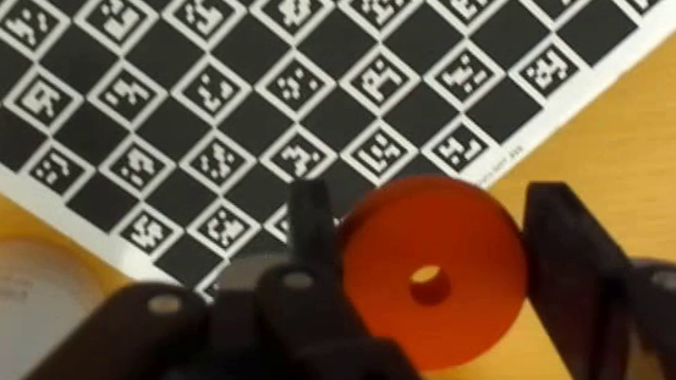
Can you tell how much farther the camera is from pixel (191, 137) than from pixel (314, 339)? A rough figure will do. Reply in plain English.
The gap is 0.19 metres.

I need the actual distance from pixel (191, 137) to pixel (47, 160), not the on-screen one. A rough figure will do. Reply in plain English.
About 0.05 metres.

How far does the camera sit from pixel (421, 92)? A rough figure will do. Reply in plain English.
Looks like 0.30 metres.

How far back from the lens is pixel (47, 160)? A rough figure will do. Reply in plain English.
It's about 0.31 metres away.

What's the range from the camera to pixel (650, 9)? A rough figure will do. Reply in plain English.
0.29 metres.

